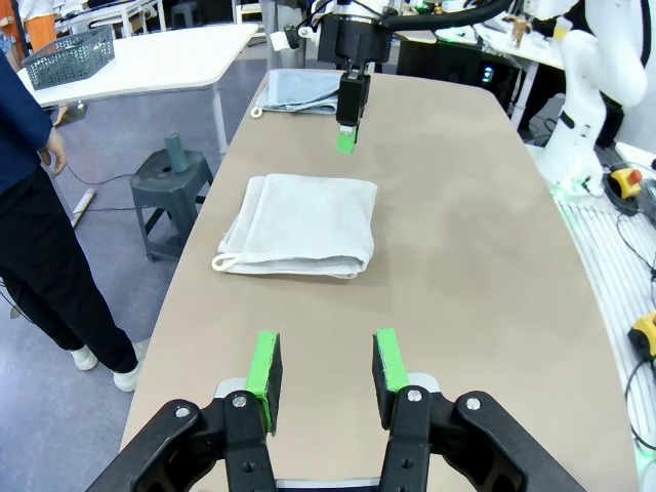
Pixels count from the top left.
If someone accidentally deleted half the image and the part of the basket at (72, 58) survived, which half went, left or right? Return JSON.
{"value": "right"}
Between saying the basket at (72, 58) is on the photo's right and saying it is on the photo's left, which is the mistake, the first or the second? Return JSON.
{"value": "the first"}
